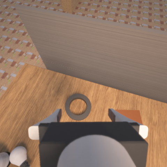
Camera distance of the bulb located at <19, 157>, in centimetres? Somewhere near 31.5 centimetres.
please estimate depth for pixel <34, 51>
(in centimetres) 167.0 centimetres, roughly.
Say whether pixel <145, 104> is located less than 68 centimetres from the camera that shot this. Yes.
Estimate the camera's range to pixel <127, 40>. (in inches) I'd estimate 15.8 inches.
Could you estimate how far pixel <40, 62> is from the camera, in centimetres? Close to 157.2 centimetres.
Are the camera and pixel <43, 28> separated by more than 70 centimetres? No.
